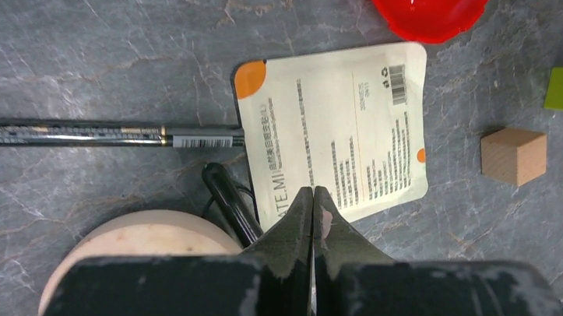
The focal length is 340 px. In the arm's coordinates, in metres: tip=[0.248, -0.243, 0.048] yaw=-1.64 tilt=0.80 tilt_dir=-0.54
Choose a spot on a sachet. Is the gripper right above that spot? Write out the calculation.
Sachet: pixel (341, 131)
Spot straight below the gripper: (284, 175)
Gap right in the picture ~ 0.034 m
Gap up in the picture ~ 0.021 m
Picture right, in the arm's axes = (cos(yaw), sin(yaw)) = (cos(-1.64), sin(-1.64)) = (-0.069, -0.998)
Picture up, in the arm's axes = (-sin(yaw), cos(yaw)) = (0.998, -0.069)
Move = gap right * picture right + gap up * picture up = 0.034 * (-0.069, -0.998) + 0.021 * (0.998, -0.069) = (0.019, -0.035) m
Target = tip + move = (0.248, -0.243) + (0.019, -0.035) = (0.267, -0.278) m
Length of the move = sqrt(0.019**2 + (-0.035)**2) = 0.040 m
Lined up (within 0.02 m)? 0.040 >= 0.02, so no
